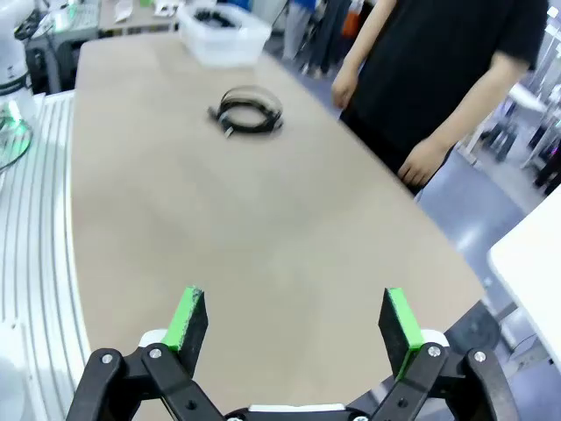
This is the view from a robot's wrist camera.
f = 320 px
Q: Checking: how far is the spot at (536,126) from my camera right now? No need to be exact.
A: approximately 3672 mm
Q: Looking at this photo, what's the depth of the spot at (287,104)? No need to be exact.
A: approximately 746 mm
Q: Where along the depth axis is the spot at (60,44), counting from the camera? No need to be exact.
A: approximately 1533 mm
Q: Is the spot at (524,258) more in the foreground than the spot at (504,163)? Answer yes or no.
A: yes
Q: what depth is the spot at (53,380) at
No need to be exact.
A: approximately 357 mm
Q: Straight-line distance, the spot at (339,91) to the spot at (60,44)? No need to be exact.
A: approximately 1923 mm
